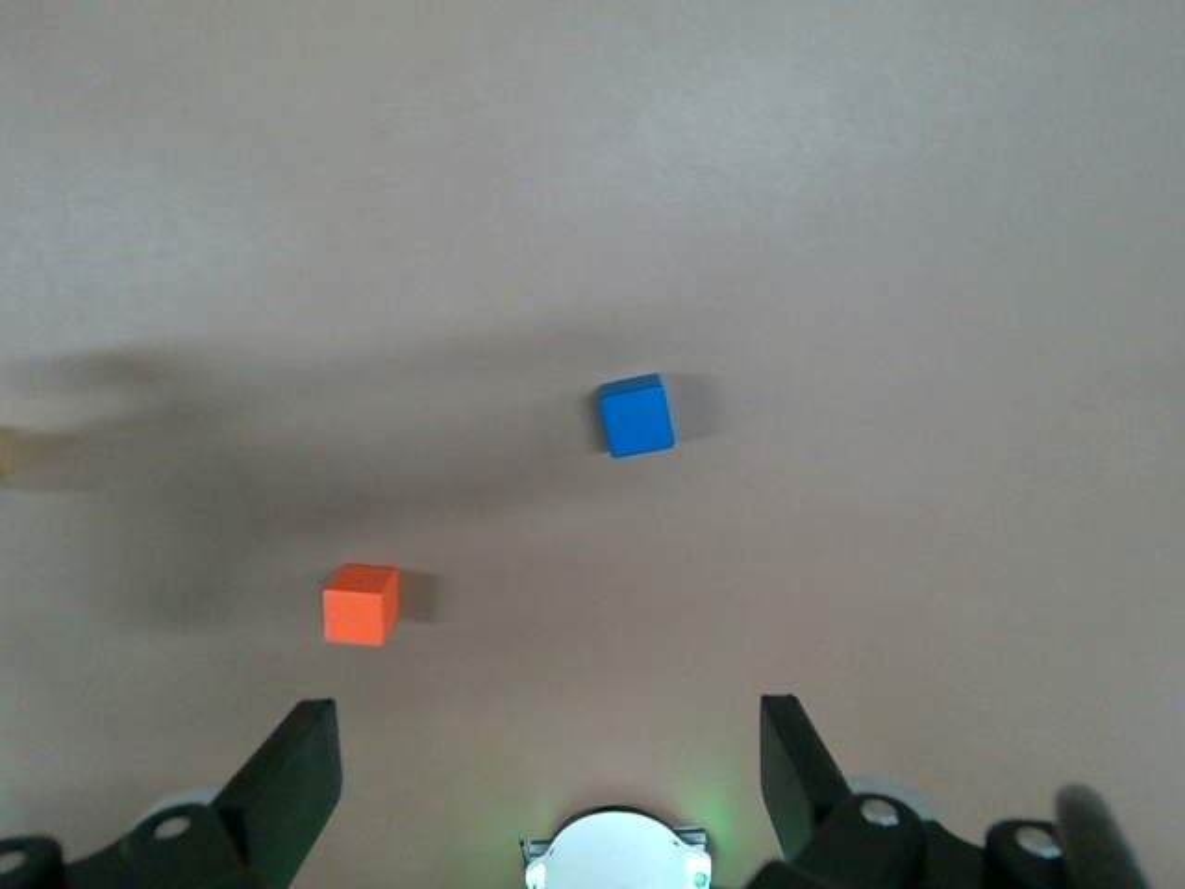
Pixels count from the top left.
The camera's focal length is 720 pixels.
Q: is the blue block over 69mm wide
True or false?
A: false
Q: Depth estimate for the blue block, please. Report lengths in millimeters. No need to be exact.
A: Looking through the camera, the blue block is about 539mm away.
